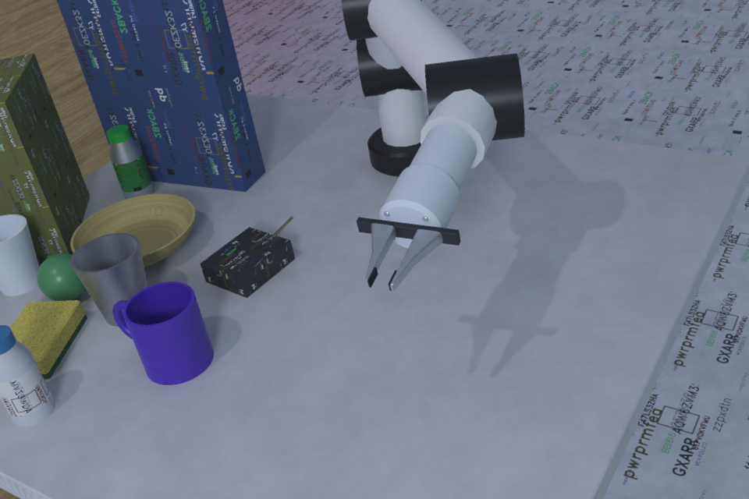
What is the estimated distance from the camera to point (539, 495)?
675 millimetres

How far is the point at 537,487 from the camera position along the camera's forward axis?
682 millimetres

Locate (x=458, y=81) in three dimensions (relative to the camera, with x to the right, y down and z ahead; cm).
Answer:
(7.8, -15.6, 78.5)

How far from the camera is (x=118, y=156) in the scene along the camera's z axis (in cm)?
114.3

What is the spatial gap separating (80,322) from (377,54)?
1.540 feet

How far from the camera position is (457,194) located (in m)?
0.720

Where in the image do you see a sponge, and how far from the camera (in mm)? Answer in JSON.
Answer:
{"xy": [49, 330], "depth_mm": 910}

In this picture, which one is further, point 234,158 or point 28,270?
point 234,158

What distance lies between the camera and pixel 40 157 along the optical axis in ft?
3.420

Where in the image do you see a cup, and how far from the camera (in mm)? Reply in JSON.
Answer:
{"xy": [114, 277], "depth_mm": 898}

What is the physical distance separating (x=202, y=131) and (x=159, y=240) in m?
0.160

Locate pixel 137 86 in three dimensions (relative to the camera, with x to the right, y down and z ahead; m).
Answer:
(-0.315, -0.217, 1.128)

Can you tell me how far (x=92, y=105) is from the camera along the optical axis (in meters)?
1.685

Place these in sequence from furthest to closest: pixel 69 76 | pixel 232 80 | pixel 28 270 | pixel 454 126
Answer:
pixel 69 76
pixel 232 80
pixel 28 270
pixel 454 126

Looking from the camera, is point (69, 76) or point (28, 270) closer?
point (28, 270)

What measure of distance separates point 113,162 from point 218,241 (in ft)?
0.696

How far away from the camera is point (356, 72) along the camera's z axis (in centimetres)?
338.2

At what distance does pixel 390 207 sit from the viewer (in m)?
0.694

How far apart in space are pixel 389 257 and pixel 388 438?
0.278 meters
